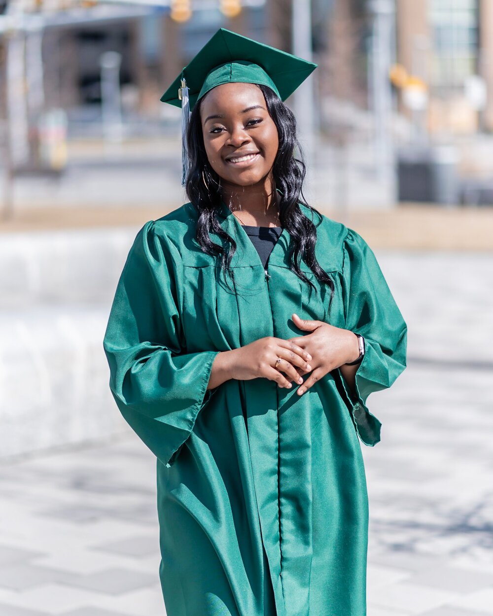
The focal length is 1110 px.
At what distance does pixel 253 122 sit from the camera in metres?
2.64

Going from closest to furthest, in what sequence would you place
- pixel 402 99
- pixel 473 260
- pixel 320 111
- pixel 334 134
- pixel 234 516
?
pixel 234 516
pixel 473 260
pixel 334 134
pixel 320 111
pixel 402 99

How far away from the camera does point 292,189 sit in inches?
107

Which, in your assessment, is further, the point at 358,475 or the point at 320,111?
the point at 320,111

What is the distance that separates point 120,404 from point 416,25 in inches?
3044

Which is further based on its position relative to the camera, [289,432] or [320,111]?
[320,111]

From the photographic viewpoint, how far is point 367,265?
2742mm

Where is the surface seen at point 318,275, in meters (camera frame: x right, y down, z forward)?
(0.17, -0.08, 2.64)

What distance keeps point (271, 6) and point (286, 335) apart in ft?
250

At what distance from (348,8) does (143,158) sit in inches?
1203

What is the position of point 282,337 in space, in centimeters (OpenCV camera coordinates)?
(9, 7, 261)

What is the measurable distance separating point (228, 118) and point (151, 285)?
438 mm

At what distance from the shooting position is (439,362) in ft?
31.6

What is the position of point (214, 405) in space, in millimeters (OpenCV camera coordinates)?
(-76, 232, 2639)

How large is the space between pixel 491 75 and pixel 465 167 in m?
36.2

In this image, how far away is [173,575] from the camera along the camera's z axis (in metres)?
2.65

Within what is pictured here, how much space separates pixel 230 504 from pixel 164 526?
207mm

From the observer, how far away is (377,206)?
29.9 m

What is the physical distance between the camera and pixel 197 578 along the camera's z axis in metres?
2.56

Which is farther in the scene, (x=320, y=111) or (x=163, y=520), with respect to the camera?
(x=320, y=111)

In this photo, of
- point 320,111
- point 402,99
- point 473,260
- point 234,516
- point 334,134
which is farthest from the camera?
point 402,99

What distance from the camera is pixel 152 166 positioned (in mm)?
42000

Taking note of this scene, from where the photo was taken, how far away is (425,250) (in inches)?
754
